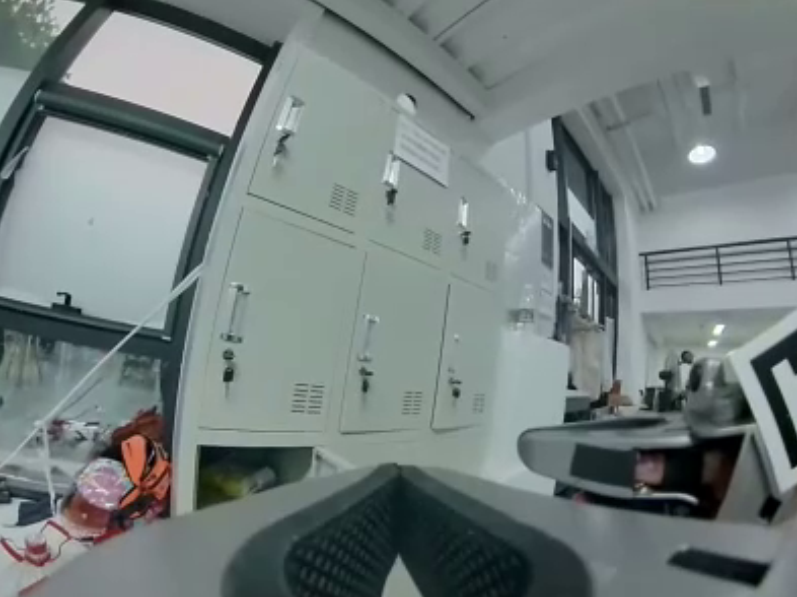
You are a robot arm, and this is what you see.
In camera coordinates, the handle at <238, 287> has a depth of 54 cm.
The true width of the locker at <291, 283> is 26 cm.
